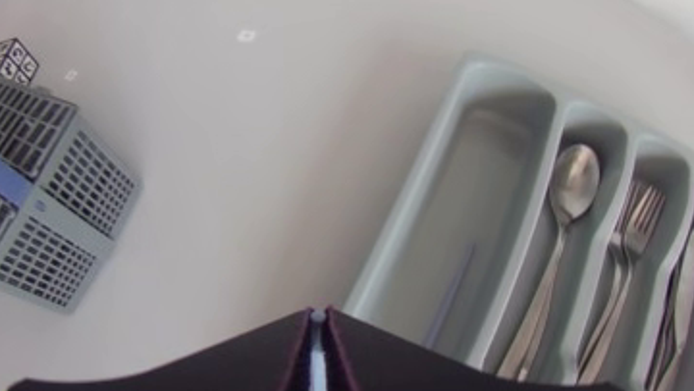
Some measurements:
Q1. What's the length of the vector from the spot at (x=421, y=95) to the spot at (x=461, y=182)? Use cm.
A1. 9.5 cm.

Q2. Check whether the distance from the camera to the spot at (x=330, y=218) exceeds 66 cm. Yes or no?
A2. No.

Q3. I'd like the distance from the camera to the spot at (x=658, y=351). Use cm.
A3. 26.3 cm.

Q4. Say the depth of the spot at (x=191, y=260). Use cm.
A4. 33.7 cm.

